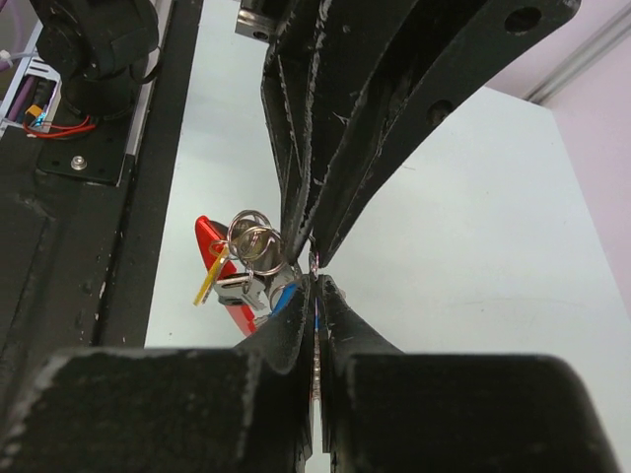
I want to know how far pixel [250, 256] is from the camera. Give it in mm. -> 191
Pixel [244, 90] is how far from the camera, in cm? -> 51.0
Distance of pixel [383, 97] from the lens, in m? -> 0.124
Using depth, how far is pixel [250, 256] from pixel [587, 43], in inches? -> 31.8
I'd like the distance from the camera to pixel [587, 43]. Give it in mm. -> 692
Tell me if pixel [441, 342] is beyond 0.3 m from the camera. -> yes
